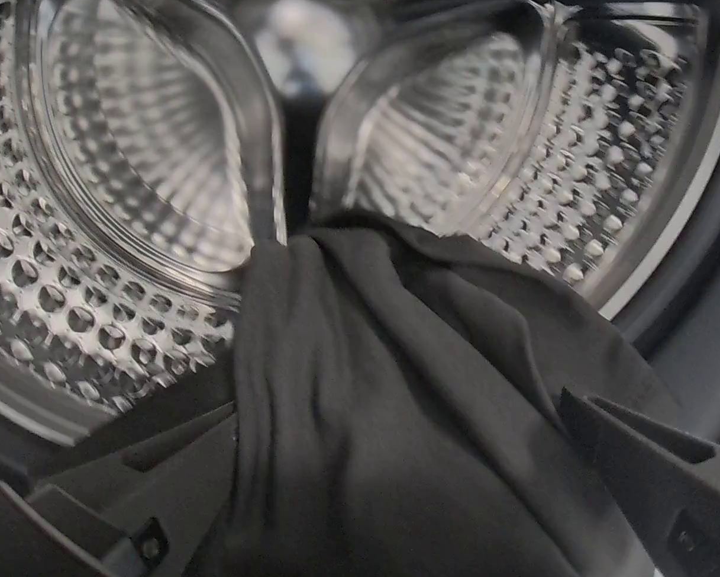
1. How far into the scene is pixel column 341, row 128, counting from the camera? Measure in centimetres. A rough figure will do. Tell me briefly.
Its depth is about 23 centimetres.
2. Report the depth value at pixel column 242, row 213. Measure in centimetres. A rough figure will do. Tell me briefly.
28 centimetres.
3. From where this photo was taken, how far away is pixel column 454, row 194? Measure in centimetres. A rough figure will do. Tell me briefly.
Roughly 30 centimetres.
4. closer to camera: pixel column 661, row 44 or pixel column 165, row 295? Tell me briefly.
That would be pixel column 661, row 44.
